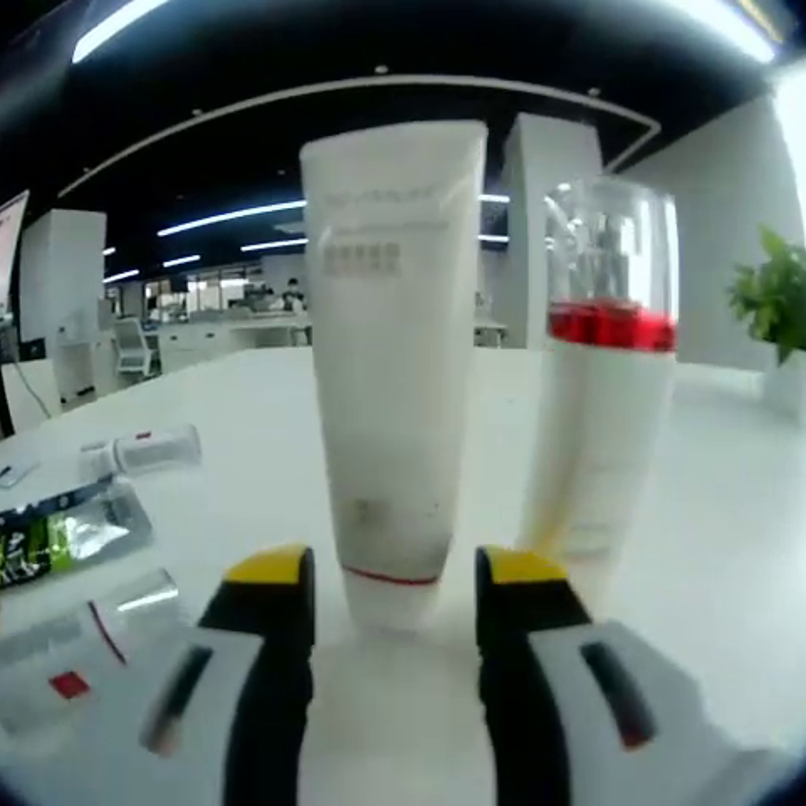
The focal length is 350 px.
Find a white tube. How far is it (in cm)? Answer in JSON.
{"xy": [390, 192], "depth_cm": 8.8}
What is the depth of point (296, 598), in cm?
7.6
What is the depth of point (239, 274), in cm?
439.9
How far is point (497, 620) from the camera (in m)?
0.070
